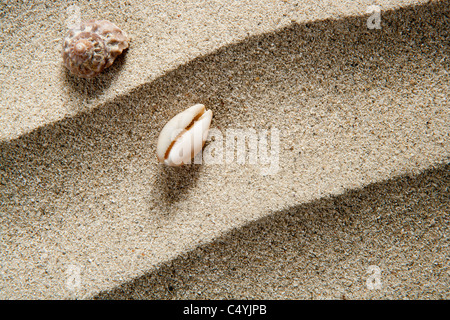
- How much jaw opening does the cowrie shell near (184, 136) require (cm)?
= 1.3
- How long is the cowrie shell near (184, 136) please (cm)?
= 2.1
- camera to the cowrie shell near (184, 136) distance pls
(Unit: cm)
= 11.5
